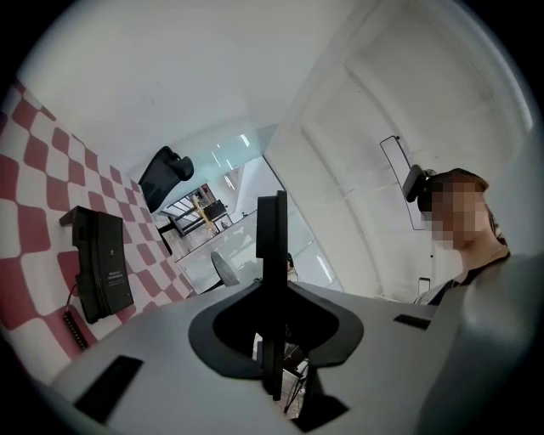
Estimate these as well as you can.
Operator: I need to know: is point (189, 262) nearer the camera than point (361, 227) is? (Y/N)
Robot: Y
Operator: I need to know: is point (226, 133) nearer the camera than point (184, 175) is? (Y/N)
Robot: N
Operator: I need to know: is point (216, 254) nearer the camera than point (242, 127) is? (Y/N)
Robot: N
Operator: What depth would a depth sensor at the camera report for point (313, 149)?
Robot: around 2.38 m
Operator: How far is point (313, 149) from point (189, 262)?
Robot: around 3.09 m
